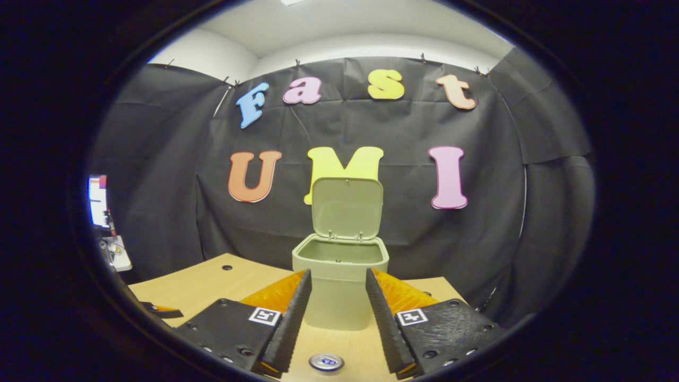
Question: Give your best guess for how wide the lid @ <345, 197> is. Answer in inches. Roughly is fine.
Answer: 8

Question: Compute the depth of the lid @ <345, 197> in camera coordinates. Answer in inches. Roughly is fine.
Answer: 19

